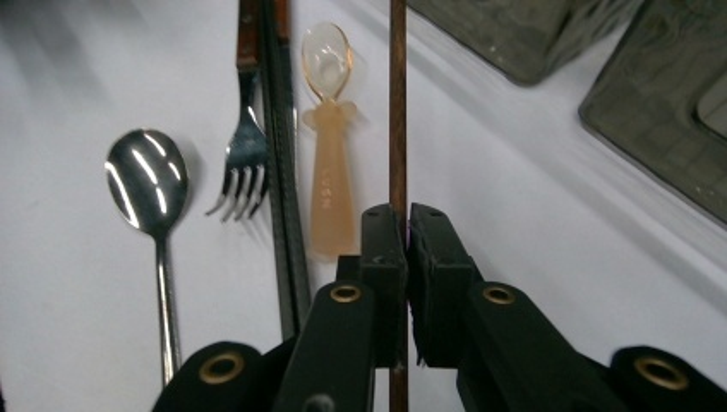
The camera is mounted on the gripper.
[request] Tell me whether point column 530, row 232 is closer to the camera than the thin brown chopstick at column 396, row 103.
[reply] nope
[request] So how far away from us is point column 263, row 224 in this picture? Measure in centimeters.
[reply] 17 cm or so.
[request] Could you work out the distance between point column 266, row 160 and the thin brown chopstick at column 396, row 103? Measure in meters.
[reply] Approximately 0.08 m.
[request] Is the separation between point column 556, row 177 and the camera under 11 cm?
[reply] nope
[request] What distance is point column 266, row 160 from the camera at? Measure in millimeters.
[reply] Maybe 178 mm.
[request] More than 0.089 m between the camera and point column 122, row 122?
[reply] yep
